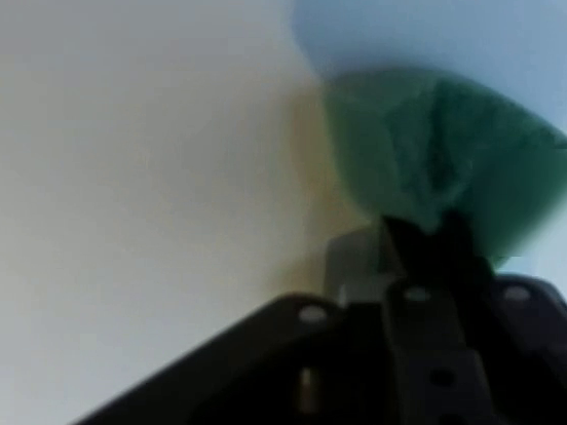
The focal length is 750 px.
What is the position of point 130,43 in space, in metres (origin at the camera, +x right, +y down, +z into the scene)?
(-0.032, -0.035, 0.155)

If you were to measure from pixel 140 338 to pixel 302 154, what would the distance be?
2.26 inches

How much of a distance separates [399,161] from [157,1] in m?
0.06

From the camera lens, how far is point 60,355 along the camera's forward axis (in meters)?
0.17

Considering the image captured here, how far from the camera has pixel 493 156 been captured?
0.518 ft

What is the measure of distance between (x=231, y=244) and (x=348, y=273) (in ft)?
0.10

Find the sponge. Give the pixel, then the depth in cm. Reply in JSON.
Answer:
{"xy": [504, 148], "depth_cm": 15.8}

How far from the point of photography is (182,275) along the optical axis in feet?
0.57

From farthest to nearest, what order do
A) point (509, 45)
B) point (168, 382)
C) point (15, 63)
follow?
point (509, 45) > point (15, 63) > point (168, 382)

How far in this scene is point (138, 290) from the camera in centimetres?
17.4

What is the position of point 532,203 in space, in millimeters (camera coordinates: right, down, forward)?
(53, -2, 161)

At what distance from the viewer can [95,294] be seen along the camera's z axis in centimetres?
17.2

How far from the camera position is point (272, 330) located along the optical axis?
11.7cm

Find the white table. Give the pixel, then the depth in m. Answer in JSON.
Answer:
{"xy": [51, 220], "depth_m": 0.164}

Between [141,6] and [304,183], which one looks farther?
[304,183]

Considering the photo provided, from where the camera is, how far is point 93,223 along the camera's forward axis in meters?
0.17

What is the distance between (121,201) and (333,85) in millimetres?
54

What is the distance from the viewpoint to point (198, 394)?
0.334 feet
